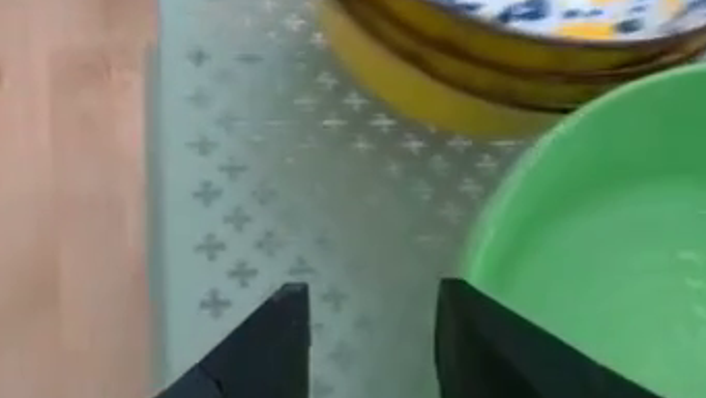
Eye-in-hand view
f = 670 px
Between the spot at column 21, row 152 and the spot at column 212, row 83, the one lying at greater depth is the spot at column 21, row 152.
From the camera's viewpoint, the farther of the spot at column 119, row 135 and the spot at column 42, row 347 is the spot at column 119, row 135.
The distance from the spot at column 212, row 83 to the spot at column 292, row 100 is 2.5 centimeters.
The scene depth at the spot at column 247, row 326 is 8.5 centimeters.
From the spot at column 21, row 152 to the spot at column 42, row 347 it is 15.0 centimeters.
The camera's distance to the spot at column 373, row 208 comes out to 19.1 centimeters.
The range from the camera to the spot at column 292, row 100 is 20.2 centimeters.
